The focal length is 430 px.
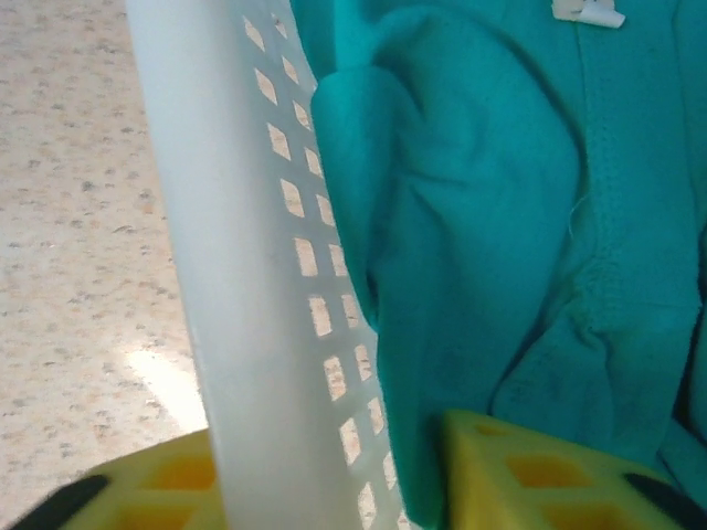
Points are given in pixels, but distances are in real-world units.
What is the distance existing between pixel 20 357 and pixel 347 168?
16.5cm

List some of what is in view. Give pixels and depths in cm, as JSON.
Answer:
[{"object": "basket", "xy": [211, 220], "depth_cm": 5.7}, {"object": "table", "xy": [78, 220], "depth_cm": 17.7}]

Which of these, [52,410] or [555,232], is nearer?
[555,232]

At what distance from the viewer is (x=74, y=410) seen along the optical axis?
0.556 ft

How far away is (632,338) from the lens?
0.363 ft

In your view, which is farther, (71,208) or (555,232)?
(71,208)

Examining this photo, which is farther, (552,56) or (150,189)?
(150,189)

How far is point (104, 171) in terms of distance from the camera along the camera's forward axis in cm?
17.8

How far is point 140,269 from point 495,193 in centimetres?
13.7

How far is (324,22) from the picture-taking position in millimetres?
120

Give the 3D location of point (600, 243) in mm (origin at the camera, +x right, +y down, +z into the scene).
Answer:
(65, -7, 114)

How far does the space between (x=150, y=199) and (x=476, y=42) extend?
13.3cm

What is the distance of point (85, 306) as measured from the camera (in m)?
0.173

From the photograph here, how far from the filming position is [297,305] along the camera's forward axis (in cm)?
6.1

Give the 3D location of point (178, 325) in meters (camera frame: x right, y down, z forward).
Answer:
(-0.069, 0.022, 0.168)

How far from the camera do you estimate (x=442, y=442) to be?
8.7 centimetres

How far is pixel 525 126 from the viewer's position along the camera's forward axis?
0.389 feet

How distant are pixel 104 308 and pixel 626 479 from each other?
0.179 metres
